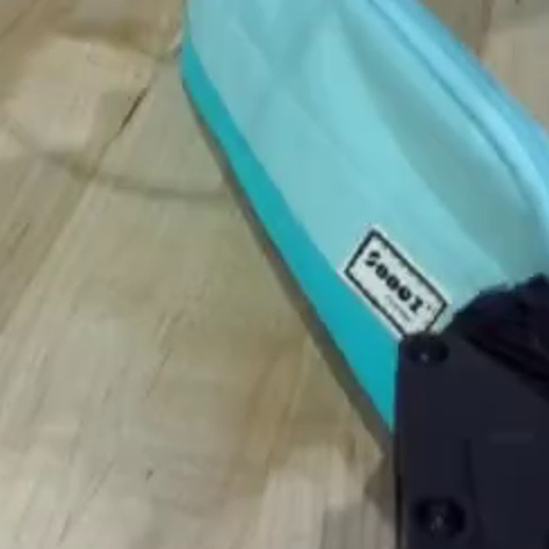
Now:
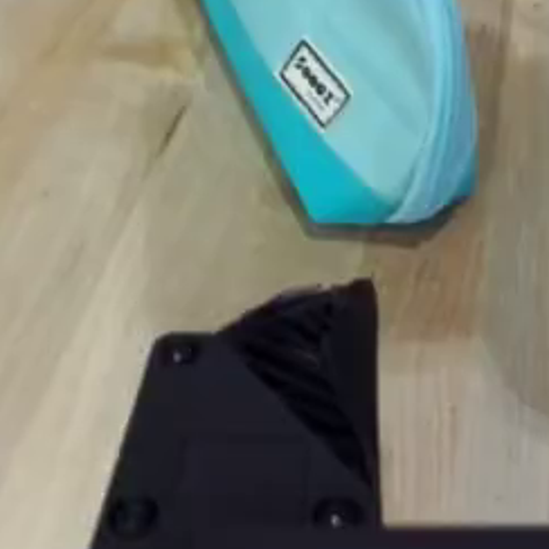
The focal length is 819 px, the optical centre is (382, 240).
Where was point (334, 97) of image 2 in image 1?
moved
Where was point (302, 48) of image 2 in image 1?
moved
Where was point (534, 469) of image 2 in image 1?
hidden
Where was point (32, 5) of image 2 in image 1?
out of view
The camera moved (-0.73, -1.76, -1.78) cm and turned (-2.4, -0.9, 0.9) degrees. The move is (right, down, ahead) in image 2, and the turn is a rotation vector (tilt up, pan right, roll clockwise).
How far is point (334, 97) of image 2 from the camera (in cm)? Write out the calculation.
In image 1: it moved, so can't triangulate
Depth ≈ 29.9 cm
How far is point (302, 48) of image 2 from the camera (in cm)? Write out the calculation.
In image 1: it moved, so can't triangulate
Depth ≈ 30.9 cm
